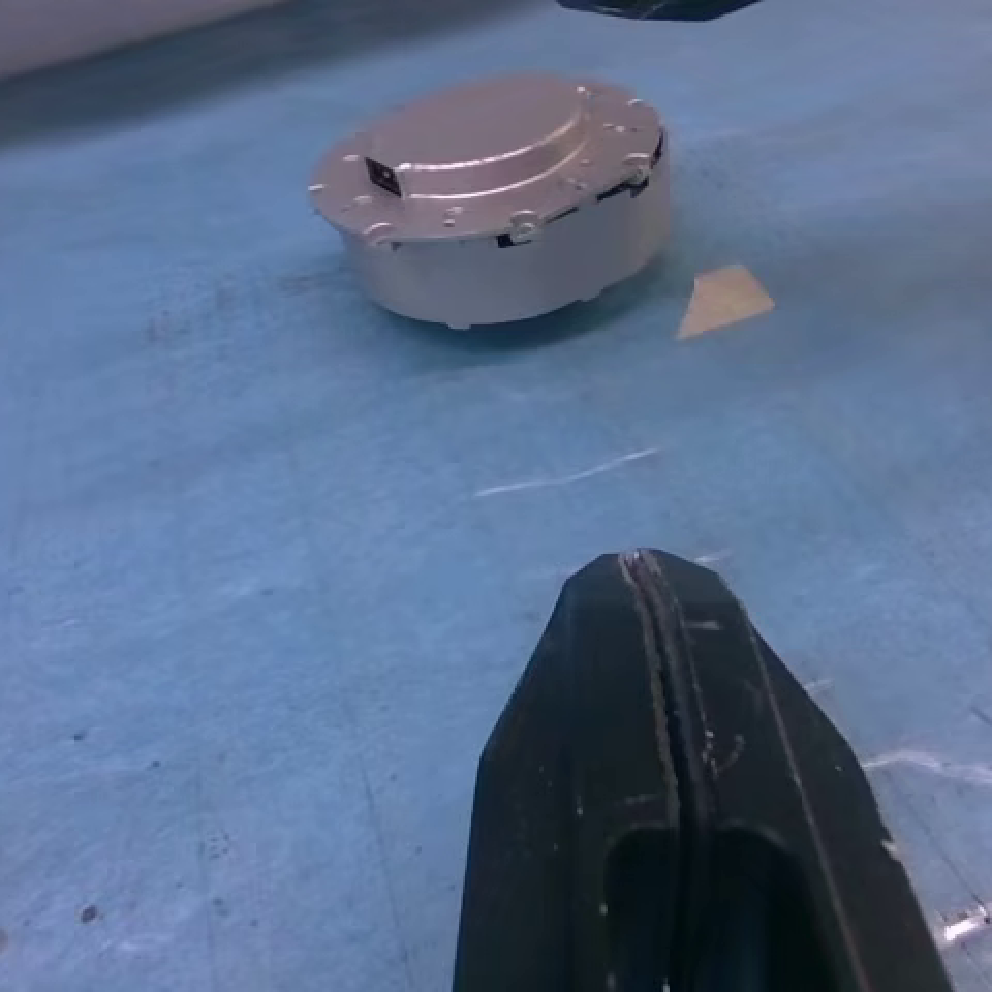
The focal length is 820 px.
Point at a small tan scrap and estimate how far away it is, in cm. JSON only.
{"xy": [728, 294], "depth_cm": 22.5}
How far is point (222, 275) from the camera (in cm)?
28.3
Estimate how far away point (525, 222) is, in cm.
19.3
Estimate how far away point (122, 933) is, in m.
0.128
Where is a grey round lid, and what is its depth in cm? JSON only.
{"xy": [484, 160], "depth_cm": 19.8}
